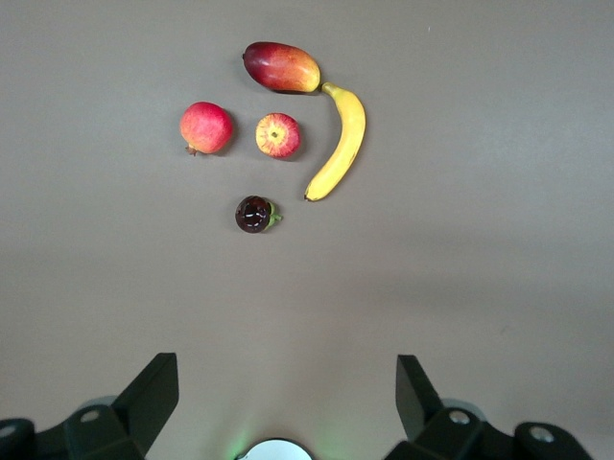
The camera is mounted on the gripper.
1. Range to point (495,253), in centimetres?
63.9 cm
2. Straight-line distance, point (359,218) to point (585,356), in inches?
18.9 in
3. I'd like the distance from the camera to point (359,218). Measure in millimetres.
642 mm
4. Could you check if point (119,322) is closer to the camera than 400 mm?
No
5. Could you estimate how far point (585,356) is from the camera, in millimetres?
662 mm
